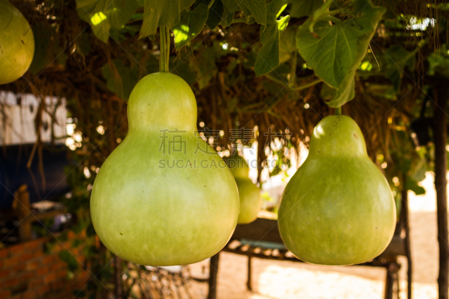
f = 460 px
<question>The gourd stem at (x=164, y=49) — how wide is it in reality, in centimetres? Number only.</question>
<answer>1.3</answer>
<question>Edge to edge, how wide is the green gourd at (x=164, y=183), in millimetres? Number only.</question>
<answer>181</answer>
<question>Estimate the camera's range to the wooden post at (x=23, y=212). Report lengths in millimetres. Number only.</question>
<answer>2743</answer>
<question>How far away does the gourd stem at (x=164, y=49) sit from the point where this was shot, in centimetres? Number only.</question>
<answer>61.4</answer>
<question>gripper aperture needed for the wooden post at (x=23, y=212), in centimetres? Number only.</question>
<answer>8.0</answer>
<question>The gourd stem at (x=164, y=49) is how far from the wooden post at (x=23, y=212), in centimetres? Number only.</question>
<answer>246.1</answer>
